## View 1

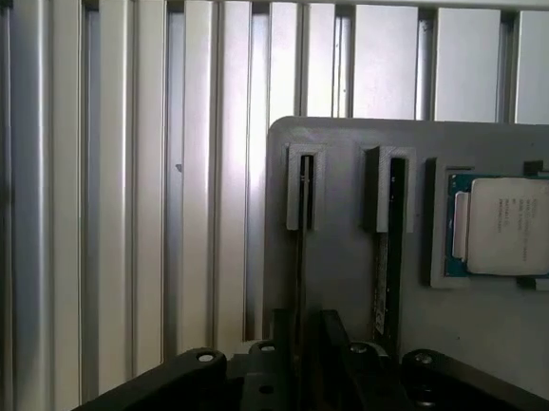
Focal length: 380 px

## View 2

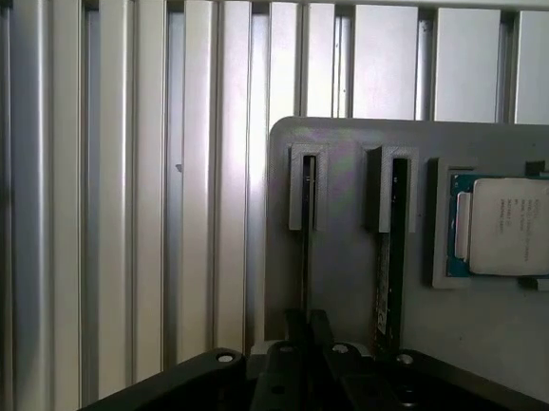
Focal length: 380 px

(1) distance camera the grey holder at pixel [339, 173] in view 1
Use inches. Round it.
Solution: about 7 inches
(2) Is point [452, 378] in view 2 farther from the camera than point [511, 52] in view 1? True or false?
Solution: false
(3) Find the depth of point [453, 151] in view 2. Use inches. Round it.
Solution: about 7 inches
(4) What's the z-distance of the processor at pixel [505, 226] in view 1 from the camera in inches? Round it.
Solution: about 6 inches
